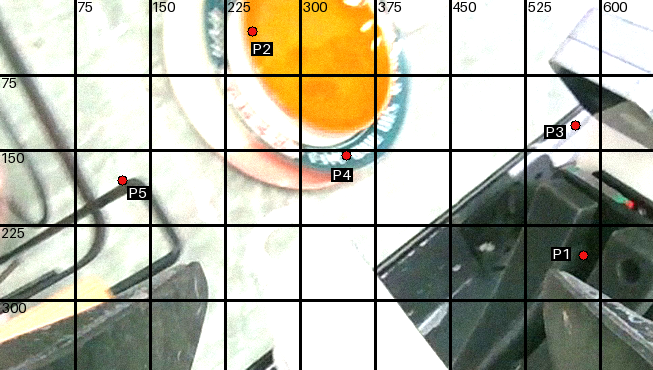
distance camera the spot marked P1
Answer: ~19.4 centimeters
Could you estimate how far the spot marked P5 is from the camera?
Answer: ~41.3 centimeters
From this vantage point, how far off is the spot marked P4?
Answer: ~49.3 centimeters
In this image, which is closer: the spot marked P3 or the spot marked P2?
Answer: the spot marked P2
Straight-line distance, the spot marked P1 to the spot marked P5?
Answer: ~31.5 centimeters
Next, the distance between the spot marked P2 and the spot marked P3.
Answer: ~51.2 centimeters
